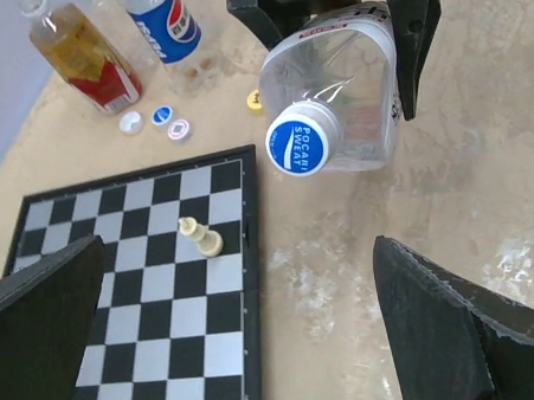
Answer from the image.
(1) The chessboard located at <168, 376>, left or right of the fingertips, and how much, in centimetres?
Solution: left 7.4 cm
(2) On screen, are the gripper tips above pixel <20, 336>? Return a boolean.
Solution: true
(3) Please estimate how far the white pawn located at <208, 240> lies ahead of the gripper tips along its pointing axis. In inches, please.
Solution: approx. 6.4 in
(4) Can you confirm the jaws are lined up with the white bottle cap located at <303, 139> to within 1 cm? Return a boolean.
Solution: false
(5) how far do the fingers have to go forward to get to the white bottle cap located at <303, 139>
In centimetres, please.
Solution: approx. 6.4 cm
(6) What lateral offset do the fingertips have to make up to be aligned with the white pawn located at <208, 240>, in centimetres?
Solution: left 4.1 cm
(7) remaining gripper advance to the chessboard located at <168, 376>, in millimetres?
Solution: approx. 56 mm
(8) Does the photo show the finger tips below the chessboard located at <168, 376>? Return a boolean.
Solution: false
